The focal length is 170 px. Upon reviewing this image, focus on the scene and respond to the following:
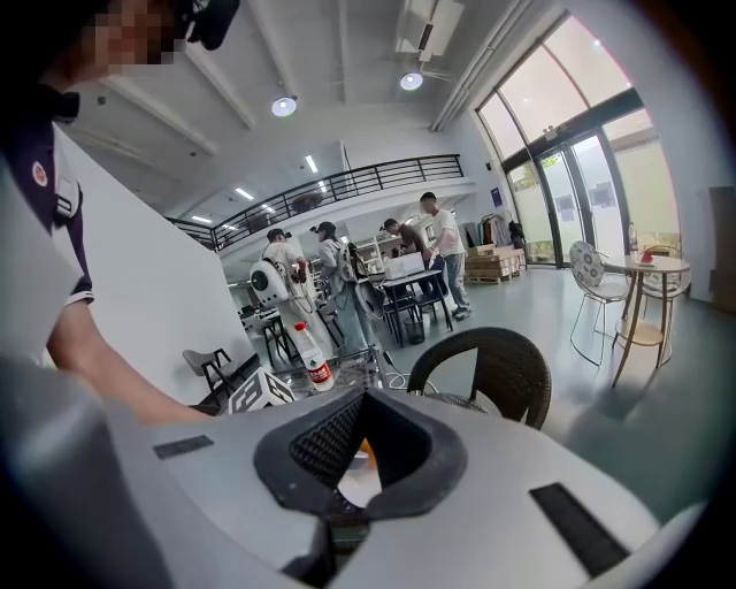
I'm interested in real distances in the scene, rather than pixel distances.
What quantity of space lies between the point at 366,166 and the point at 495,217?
339.4 centimetres

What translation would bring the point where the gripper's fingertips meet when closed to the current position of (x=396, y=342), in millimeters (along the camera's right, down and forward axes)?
(352, 469, 1979)

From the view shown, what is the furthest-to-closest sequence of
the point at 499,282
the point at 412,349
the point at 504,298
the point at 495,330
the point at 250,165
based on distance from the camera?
the point at 250,165, the point at 499,282, the point at 504,298, the point at 412,349, the point at 495,330

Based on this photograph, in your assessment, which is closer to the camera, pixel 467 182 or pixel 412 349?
pixel 412 349

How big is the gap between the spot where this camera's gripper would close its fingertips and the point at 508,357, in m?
0.560

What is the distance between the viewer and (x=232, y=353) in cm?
213.6

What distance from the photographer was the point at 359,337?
1.883 meters

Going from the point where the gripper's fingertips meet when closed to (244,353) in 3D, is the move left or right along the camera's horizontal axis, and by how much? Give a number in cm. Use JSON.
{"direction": "left", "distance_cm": 199.0}

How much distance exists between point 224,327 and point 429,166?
587.7cm

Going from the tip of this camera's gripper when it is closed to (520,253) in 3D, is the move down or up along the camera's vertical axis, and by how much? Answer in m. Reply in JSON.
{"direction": "up", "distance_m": 0.994}

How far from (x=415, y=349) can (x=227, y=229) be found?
5.542 meters

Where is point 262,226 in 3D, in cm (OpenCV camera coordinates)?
(-276.1, -193.6, 396.3)

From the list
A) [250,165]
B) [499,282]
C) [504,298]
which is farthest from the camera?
[250,165]

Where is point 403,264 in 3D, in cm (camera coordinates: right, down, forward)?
(41.1, -41.9, 199.5)

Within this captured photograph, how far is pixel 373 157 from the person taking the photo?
4060mm

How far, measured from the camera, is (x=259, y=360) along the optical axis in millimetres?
2598

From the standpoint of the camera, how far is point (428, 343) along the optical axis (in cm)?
179.7

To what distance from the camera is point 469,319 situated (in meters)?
2.004

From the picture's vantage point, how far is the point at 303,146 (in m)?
3.685

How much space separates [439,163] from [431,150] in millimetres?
513

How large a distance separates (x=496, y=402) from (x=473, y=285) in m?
3.440

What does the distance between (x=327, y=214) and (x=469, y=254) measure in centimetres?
344.4

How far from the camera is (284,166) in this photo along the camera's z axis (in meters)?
4.469

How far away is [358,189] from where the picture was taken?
399.0 centimetres

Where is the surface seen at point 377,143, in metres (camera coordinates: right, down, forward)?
(0.274, -4.424, 3.934)

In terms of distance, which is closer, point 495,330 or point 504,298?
point 495,330

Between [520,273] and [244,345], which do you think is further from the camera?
[520,273]
